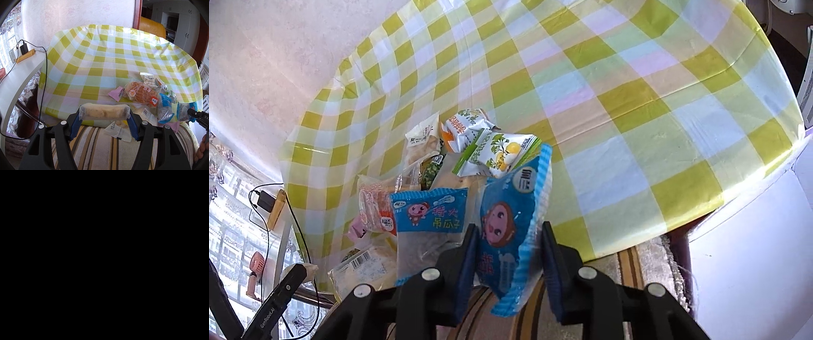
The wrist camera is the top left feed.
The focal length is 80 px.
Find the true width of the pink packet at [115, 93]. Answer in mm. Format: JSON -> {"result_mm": 33}
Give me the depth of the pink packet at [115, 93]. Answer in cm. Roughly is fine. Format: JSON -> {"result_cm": 23}
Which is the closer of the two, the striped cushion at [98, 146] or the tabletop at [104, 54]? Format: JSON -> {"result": "striped cushion"}
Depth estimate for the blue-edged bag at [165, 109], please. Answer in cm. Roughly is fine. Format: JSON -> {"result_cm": 17}
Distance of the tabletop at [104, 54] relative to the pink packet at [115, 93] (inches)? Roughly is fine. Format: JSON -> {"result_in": 12}
